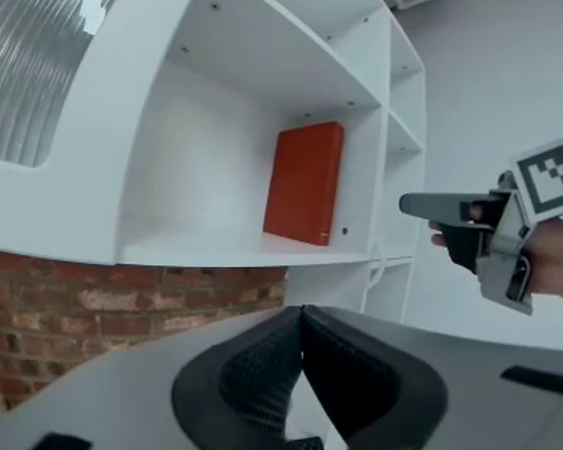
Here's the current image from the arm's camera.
the surface at [200, 167] depth (from camera) = 431 mm.
estimated 3D distance, the surface at [346, 201] to the surface at [101, 188] = 410 mm.
the surface at [349, 101] camera range = 412 mm.
